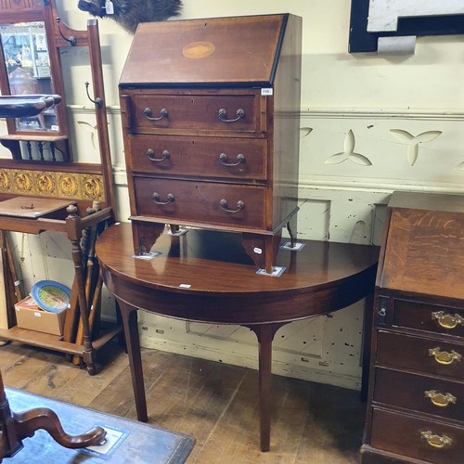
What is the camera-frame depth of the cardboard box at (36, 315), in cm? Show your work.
Opposite edges: (14, 309), (65, 319)
Actual size parallel to the image plane ~ 26.8 cm
Size in the image = sqrt((65 - 14)**2 + (319 - 309)**2) = 52 px
Focal length ~ 470 px
Depth = focal length * actual size / size in the image = 470 * 26.8 / 52 = 242.2 cm
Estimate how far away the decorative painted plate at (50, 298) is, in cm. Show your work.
Opposite edges: (30, 295), (70, 295)
Actual size parallel to the image plane ~ 21.2 cm
Size in the image = 70 - 30 = 40 px
Depth = focal length * actual size / size in the image = 470 * 21.2 / 40 = 249.1 cm
